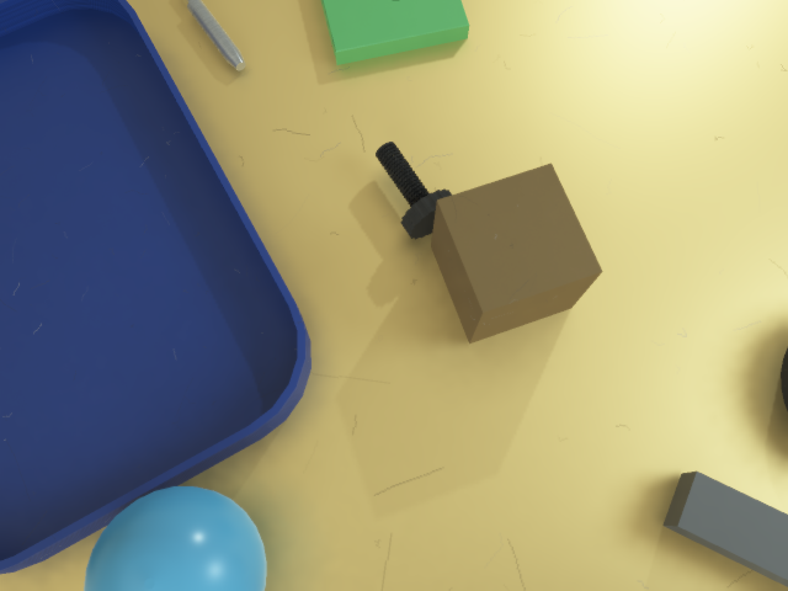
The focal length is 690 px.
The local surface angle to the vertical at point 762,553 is 90 degrees.
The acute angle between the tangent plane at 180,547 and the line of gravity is 66 degrees.
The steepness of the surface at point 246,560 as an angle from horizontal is 64 degrees.
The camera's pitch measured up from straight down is 18 degrees.
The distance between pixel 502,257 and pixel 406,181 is 6 centimetres.
